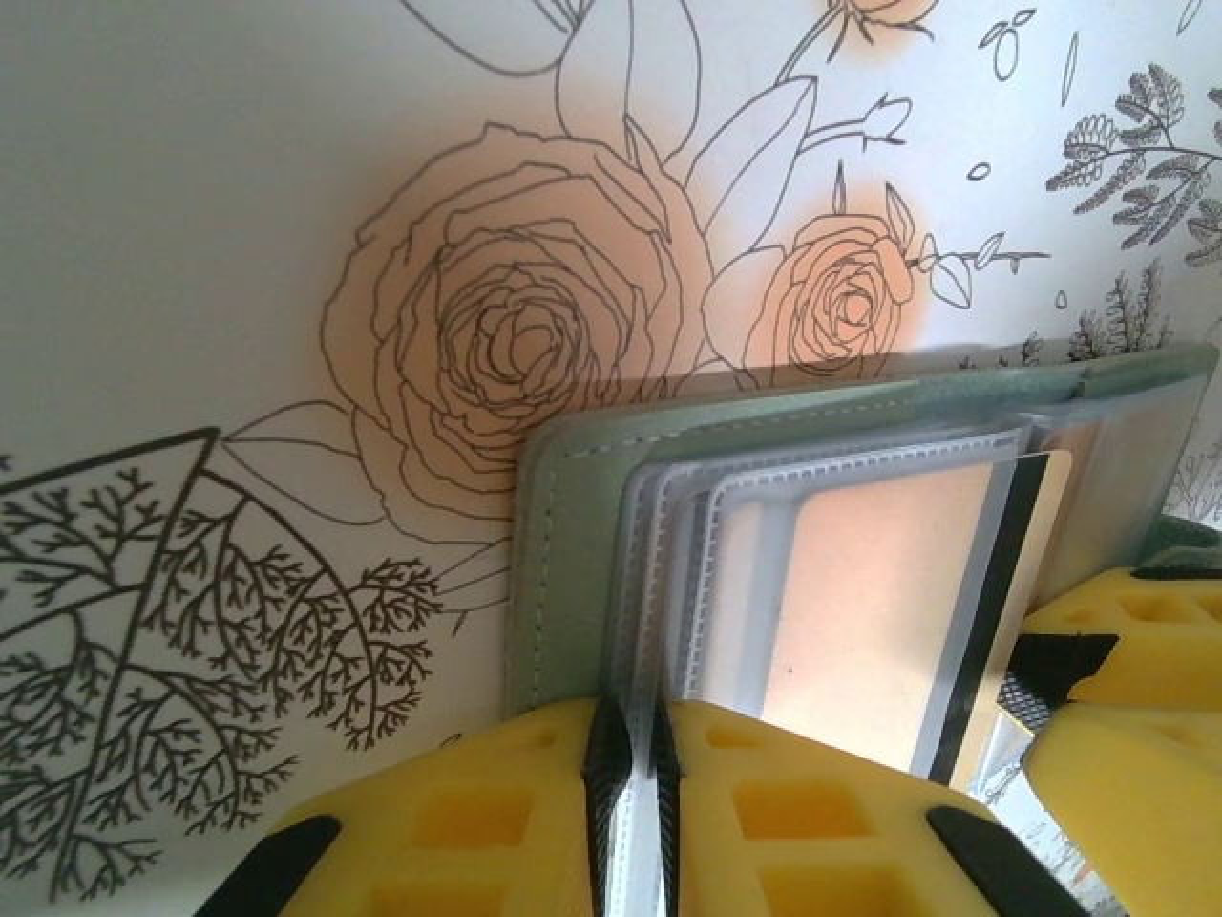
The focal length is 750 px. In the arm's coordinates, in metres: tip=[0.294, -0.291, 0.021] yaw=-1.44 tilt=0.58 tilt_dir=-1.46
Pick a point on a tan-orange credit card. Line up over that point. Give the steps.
Tan-orange credit card: at (869, 612)
Where the gripper would land: (631, 732)
Error right in the picture ≈ 0.037 m
Error up in the picture ≈ 0.006 m
Picture right, in the arm's axes = (cos(yaw), sin(yaw)) = (cos(-1.44), sin(-1.44)) = (0.130, -0.991)
Picture up, in the arm's axes = (-sin(yaw), cos(yaw)) = (0.991, 0.130)
Move = error right × picture right + error up × picture up = 0.037 × (0.130, -0.991) + 0.006 × (0.991, 0.130) = (0.011, -0.036) m
Target = tip + move = (0.294, -0.291) + (0.011, -0.036) = (0.305, -0.327) m
Distance to move = √(0.011² + (-0.036)²) = 0.038 m
Lined up already (within 0.02 m)? 0.038 ≥ 0.02, so no
